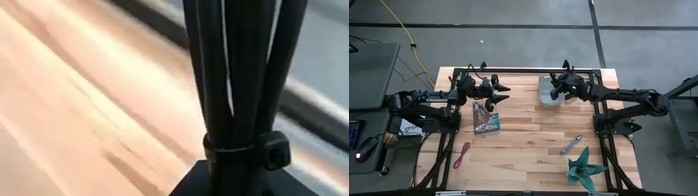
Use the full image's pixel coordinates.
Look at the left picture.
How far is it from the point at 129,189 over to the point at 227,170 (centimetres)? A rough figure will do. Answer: about 24 centimetres
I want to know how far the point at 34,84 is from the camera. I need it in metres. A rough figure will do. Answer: about 0.39 metres
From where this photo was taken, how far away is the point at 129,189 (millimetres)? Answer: about 308 millimetres
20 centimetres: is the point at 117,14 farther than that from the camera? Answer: yes
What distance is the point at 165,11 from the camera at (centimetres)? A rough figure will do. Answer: about 43 centimetres
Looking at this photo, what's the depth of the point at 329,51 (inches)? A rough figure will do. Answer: about 61 inches
